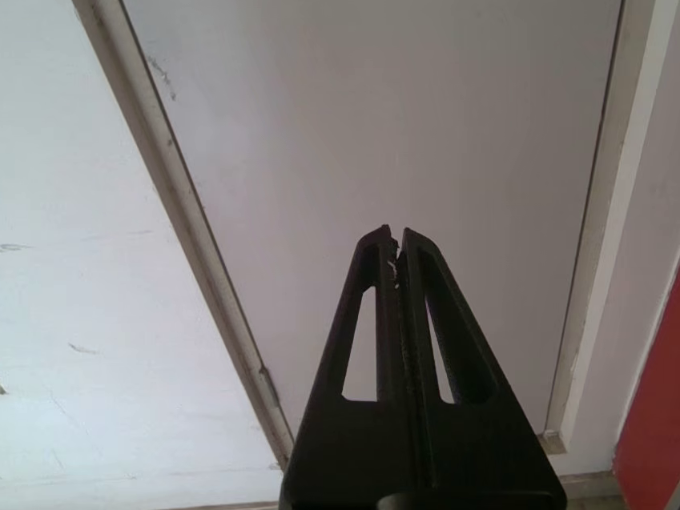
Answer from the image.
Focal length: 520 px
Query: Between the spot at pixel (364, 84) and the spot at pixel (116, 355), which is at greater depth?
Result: the spot at pixel (116, 355)
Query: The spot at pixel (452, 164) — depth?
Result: 65cm
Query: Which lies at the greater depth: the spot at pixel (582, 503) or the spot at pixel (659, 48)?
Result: the spot at pixel (582, 503)
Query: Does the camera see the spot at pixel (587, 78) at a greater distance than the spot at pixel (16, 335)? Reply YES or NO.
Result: NO
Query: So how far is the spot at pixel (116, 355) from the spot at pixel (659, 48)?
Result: 85cm
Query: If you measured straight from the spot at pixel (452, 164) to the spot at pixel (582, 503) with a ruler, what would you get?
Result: 89cm
